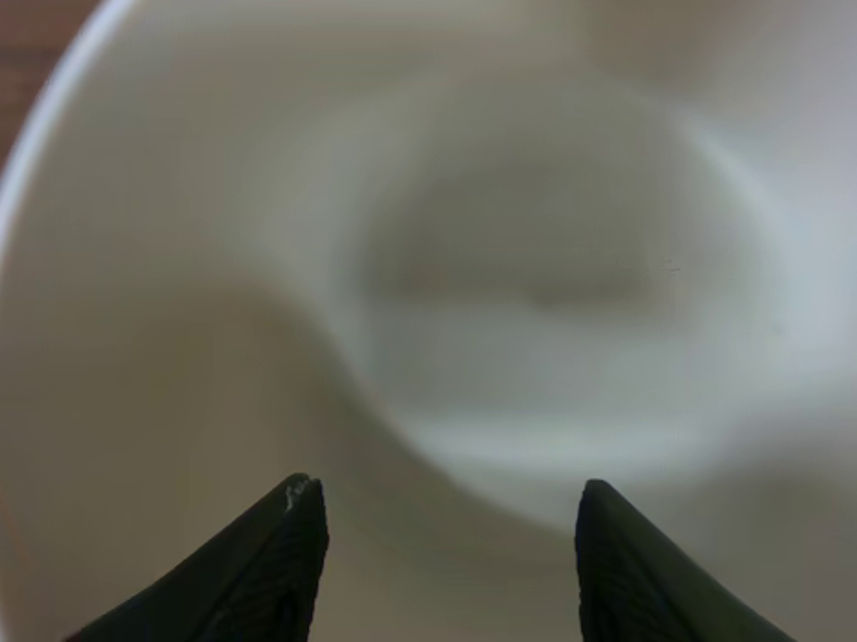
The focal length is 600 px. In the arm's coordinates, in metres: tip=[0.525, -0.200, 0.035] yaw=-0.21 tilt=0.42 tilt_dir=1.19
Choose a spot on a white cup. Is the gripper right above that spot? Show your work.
White cup: pixel (458, 245)
Spot straight below the gripper: (429, 458)
Gap right in the image ≈ 0.005 m
Gap up in the image ≈ 0.048 m
Image right, in the arm's axes = (cos(yaw), sin(yaw)) = (cos(-0.21), sin(-0.21)) = (0.978, -0.208)
Image up, in the arm's axes = (-sin(yaw), cos(yaw)) = (0.208, 0.978)
Move = gap right · image right + gap up · image up = 0.005 · (0.978, -0.208) + 0.048 · (0.208, 0.978) = (0.015, 0.046) m
Target = tip + move = (0.525, -0.200) + (0.015, 0.046) = (0.540, -0.154) m
Length of the move = √(0.015² + 0.046²) = 0.048 m
Lined up (within 0.02 m)? 0.048 ≥ 0.02, so no
